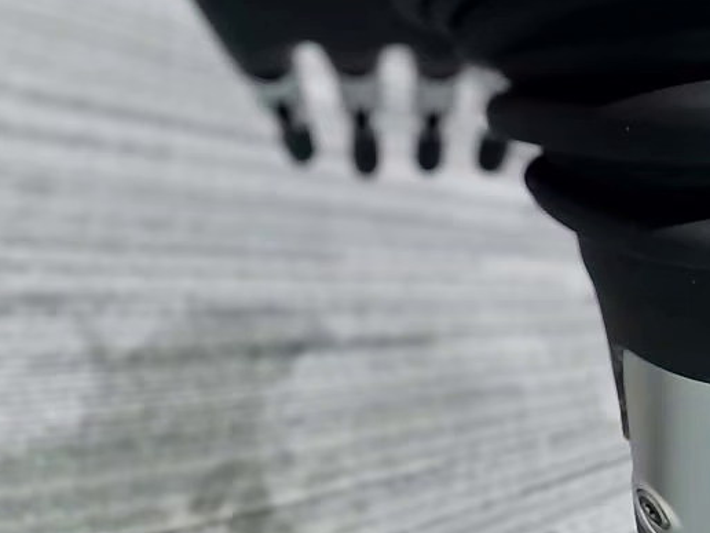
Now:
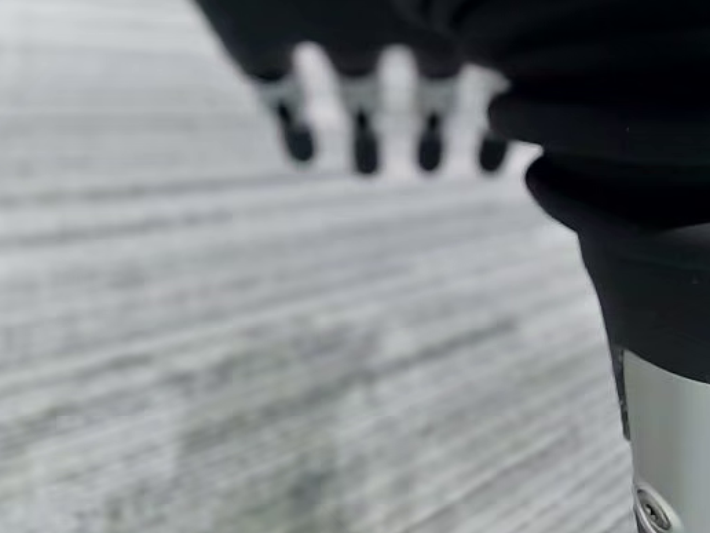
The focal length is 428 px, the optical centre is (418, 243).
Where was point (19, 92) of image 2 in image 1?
out of view
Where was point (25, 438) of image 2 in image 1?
out of view
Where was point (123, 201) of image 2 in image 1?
[62, 111]
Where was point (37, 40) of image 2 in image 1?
out of view
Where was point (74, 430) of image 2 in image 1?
out of view
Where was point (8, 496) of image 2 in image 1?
out of view
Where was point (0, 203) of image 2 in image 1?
out of view
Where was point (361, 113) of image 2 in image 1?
on the gripper
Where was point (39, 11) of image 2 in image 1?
out of view
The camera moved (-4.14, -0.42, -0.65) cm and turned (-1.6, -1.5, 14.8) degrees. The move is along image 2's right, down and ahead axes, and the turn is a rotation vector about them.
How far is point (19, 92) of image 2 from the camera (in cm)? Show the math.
In image 1: out of view, so can't triangulate
Estimated depth ≈ 32.2 cm
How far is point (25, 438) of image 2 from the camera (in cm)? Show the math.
In image 1: out of view, so can't triangulate
Estimated depth ≈ 20.4 cm
